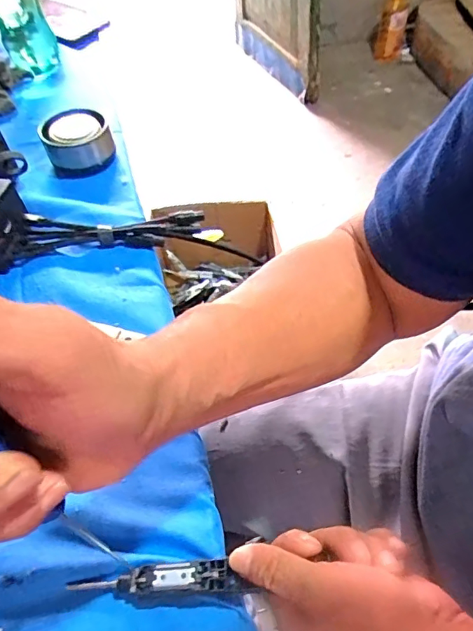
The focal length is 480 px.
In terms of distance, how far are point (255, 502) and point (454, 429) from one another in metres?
0.212

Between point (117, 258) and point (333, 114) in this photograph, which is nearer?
point (117, 258)

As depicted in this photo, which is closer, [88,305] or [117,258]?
[88,305]

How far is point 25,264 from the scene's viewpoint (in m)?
0.458

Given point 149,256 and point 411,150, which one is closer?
point 411,150

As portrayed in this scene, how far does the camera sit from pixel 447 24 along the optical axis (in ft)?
5.716

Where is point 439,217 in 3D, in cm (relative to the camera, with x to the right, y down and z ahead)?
(11.0, -4.9, 26.6)

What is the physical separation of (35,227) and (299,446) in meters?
0.302

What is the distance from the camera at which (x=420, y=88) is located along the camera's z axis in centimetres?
181.1

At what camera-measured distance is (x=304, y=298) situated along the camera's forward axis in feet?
0.941

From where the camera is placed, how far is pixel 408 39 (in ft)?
6.332

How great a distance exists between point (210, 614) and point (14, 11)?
70.0 cm

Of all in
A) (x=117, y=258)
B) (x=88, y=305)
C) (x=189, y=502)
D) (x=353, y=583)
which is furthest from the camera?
(x=117, y=258)

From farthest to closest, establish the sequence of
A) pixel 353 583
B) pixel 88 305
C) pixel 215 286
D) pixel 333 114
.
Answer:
pixel 333 114 > pixel 215 286 > pixel 88 305 > pixel 353 583

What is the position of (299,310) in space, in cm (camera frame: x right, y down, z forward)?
(3.7, 0.1, 27.9)

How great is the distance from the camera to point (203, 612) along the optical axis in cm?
25.6

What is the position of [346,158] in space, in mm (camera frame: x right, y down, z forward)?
(353, -461, 1613)

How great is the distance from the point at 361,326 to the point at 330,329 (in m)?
0.030

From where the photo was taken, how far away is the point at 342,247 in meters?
0.327

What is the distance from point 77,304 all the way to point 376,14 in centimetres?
192.0

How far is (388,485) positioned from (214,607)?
0.193m

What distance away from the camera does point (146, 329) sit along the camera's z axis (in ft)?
1.329

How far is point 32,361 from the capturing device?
0.144 m
